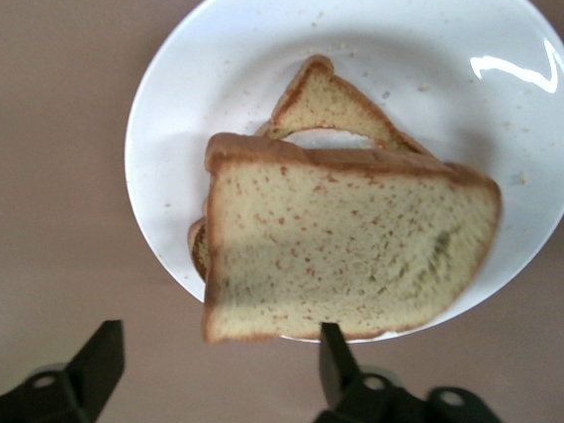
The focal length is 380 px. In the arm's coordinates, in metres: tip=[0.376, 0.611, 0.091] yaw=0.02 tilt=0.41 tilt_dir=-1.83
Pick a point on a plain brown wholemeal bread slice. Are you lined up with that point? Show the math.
Plain brown wholemeal bread slice: pixel (362, 240)
Going straight down, the gripper lands at: (232, 296)
Error right in the picture ~ 0.060 m
Error up in the picture ~ 0.028 m
Picture right, in the arm's axes = (cos(yaw), sin(yaw)) = (cos(0.02), sin(0.02)) = (1.000, 0.020)
Picture up, in the arm's axes = (-sin(yaw), cos(yaw)) = (-0.020, 1.000)
Move = error right * picture right + error up * picture up = 0.060 * (1.000, 0.020) + 0.028 * (-0.020, 1.000) = (0.059, 0.029) m
Goal = tip + move = (0.376, 0.611) + (0.059, 0.029) = (0.435, 0.640) m
Length of the move = sqrt(0.059**2 + 0.029**2) = 0.066 m
Lined up (within 0.02 m)? 0.066 >= 0.02, so no
